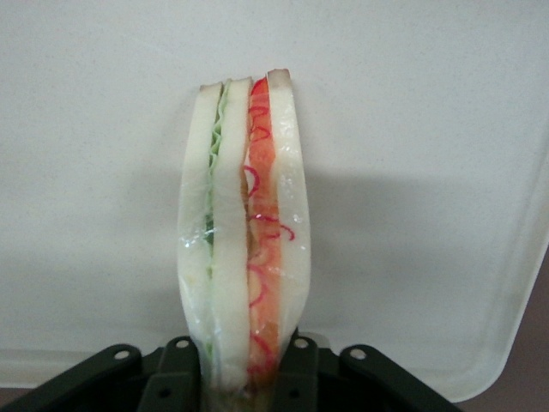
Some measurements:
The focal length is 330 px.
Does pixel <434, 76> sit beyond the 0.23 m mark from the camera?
no
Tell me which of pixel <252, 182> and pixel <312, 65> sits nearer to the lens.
pixel <252, 182>
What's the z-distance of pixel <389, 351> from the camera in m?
0.223 m
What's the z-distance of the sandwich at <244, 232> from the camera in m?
0.120 m
